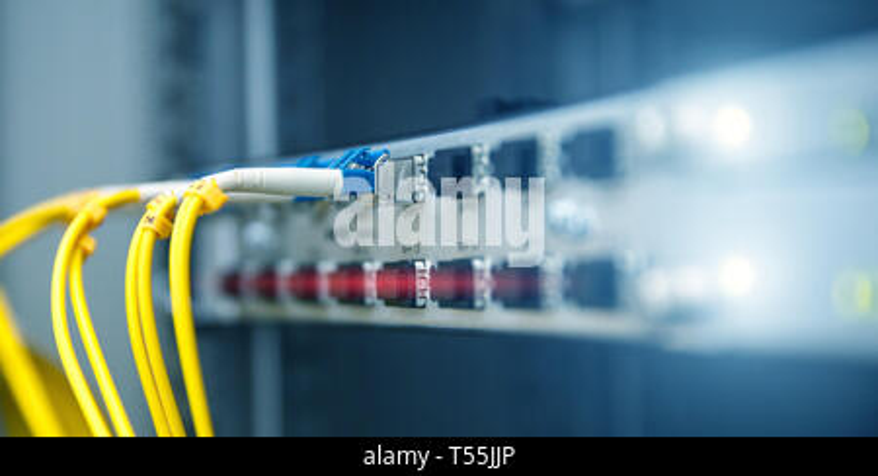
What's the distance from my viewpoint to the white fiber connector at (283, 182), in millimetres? Somewhere near 257 mm.
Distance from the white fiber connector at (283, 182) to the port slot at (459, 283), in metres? I'd say 0.051 m.
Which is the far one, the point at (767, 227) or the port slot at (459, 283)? The point at (767, 227) is further away.
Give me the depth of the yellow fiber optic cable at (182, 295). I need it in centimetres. The yellow fiber optic cable at (182, 295) sits about 25.2 cm away.
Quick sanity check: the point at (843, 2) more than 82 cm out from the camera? No.
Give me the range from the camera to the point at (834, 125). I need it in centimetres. Roughly 32.2 cm.
